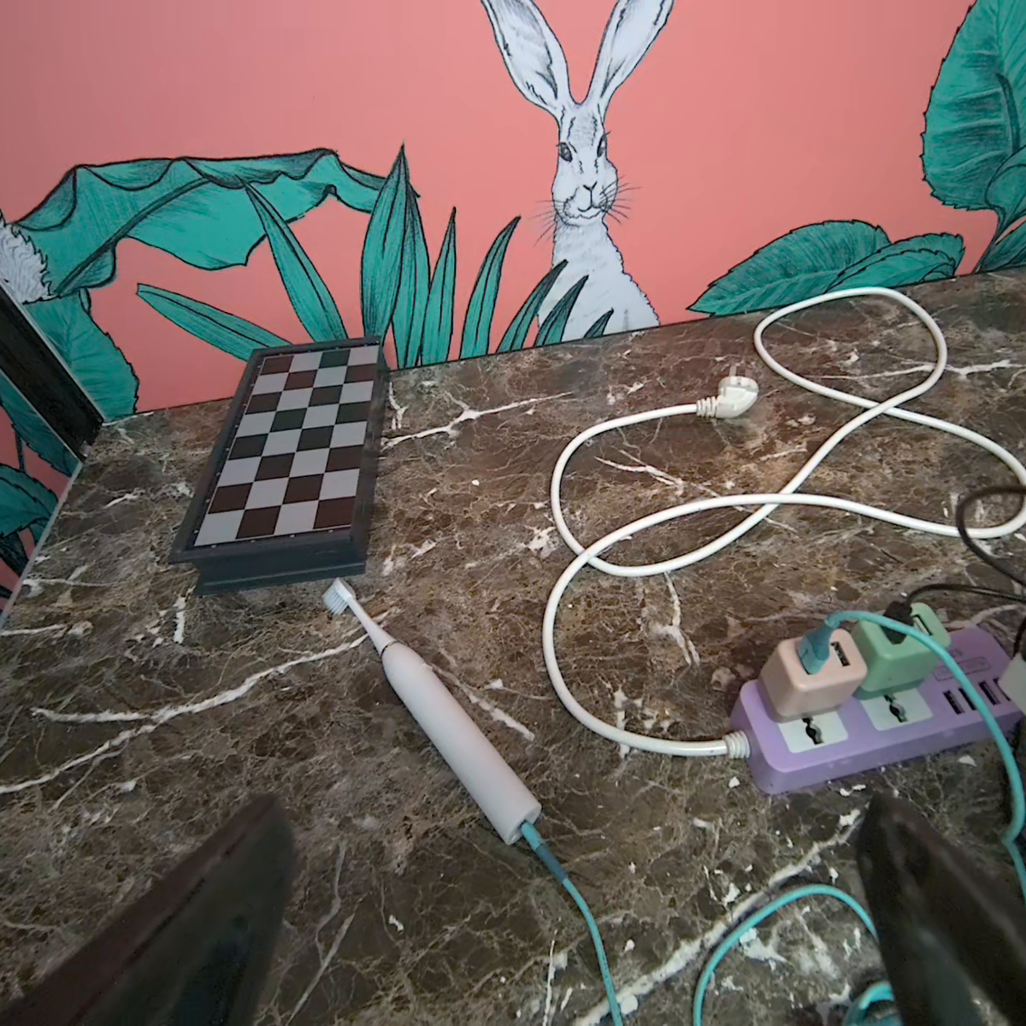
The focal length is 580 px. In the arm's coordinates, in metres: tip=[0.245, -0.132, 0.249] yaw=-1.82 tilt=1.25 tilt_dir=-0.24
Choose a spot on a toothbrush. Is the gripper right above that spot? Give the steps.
Toothbrush: at (496, 788)
Where the gripper would land: (586, 1001)
Gap right in the picture ≈ -0.046 m
Gap up in the picture ≈ 0.081 m
Picture right, in the arm's axes = (cos(yaw), sin(yaw)) = (cos(-1.82), sin(-1.82)) = (-0.247, -0.969)
Picture up, in the arm's axes = (-sin(yaw), cos(yaw)) = (0.969, -0.247)
Move = gap right × picture right + gap up × picture up = -0.046 × (-0.247, -0.969) + 0.081 × (0.969, -0.247) = (0.090, 0.025) m
Goal = tip + move = (0.245, -0.132) + (0.090, 0.025) = (0.335, -0.107) m
Length of the move = √(0.090² + 0.025²) = 0.093 m
Lined up (within 0.02 m)? 0.093 ≥ 0.02, so no
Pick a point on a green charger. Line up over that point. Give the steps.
Green charger: at (901, 660)
Where the gripper would land: (586, 1001)
Gap right in the picture ≈ 0.162 m
Gap up in the picture ≈ 0.117 m
Picture right, in the arm's axes = (cos(yaw), sin(yaw)) = (cos(-1.82), sin(-1.82)) = (-0.247, -0.969)
Picture up, in the arm's axes = (-sin(yaw), cos(yaw)) = (0.969, -0.247)
Move = gap right × picture right + gap up × picture up = 0.162 × (-0.247, -0.969) + 0.117 × (0.969, -0.247) = (0.073, -0.186) m
Goal = tip + move = (0.245, -0.132) + (0.073, -0.186) = (0.318, -0.318) m
Length of the move = √(0.073² + (-0.186)²) = 0.200 m
Already lined up (within 0.02 m)? 0.200 ≥ 0.02, so no
